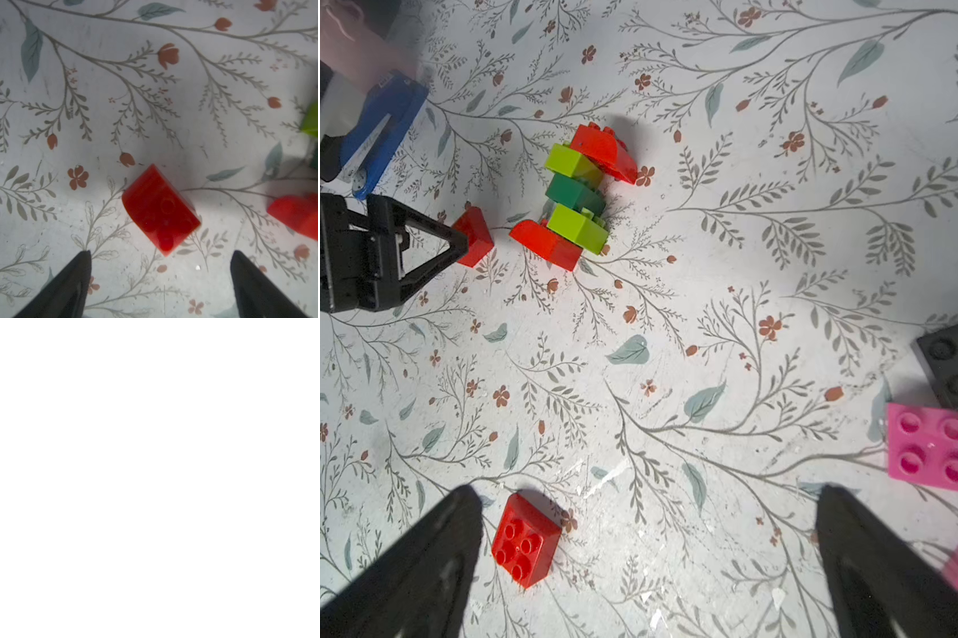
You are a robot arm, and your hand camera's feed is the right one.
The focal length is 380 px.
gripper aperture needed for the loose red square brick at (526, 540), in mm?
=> 43 millimetres or so.
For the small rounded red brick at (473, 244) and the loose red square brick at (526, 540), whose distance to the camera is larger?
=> It would be the small rounded red brick.
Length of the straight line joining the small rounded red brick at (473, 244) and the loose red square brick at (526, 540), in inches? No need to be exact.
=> My estimate is 9 inches.
